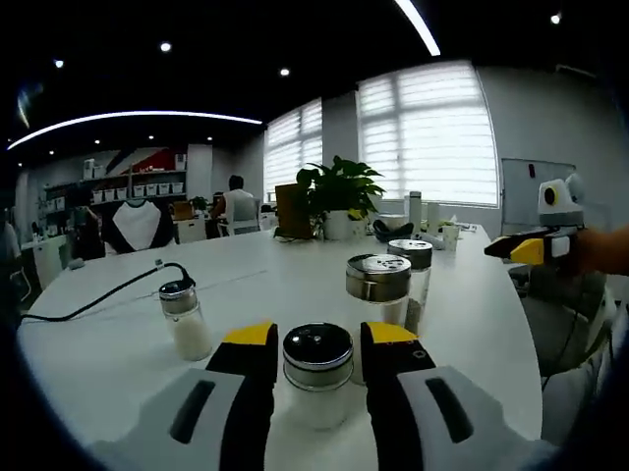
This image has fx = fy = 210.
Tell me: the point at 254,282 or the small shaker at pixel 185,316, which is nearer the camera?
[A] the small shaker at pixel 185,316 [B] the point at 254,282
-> [A] the small shaker at pixel 185,316
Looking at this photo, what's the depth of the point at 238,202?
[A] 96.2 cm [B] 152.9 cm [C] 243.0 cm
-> [C] 243.0 cm
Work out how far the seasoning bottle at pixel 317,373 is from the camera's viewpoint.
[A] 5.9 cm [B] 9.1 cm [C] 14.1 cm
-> [B] 9.1 cm
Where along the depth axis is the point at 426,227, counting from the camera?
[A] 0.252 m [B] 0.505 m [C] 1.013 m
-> [C] 1.013 m
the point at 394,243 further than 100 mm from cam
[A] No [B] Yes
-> [B] Yes
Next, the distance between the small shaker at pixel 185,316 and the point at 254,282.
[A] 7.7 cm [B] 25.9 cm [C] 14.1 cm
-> [B] 25.9 cm
